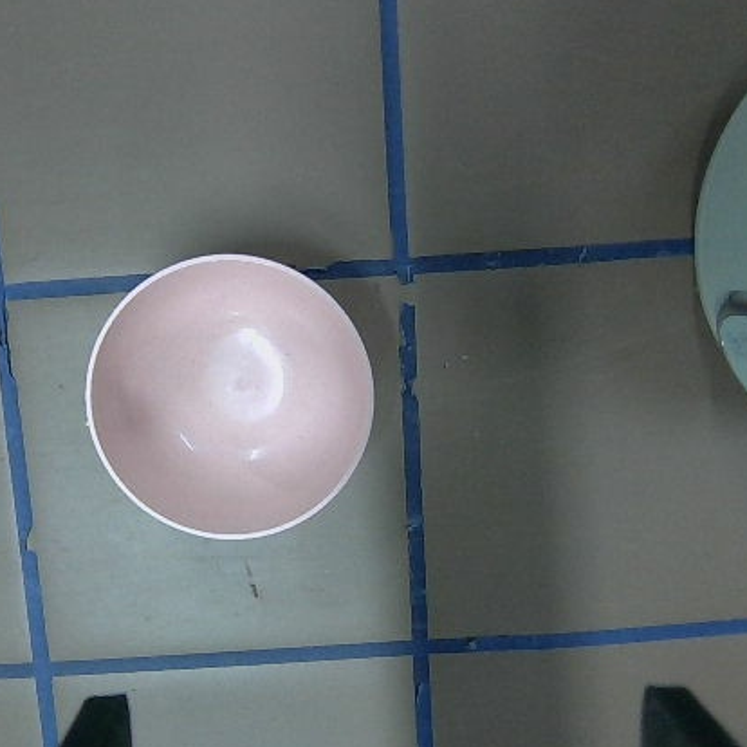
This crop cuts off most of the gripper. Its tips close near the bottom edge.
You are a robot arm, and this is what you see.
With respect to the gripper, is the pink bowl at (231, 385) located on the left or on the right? Left
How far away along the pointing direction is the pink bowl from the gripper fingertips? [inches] About 13.2 inches
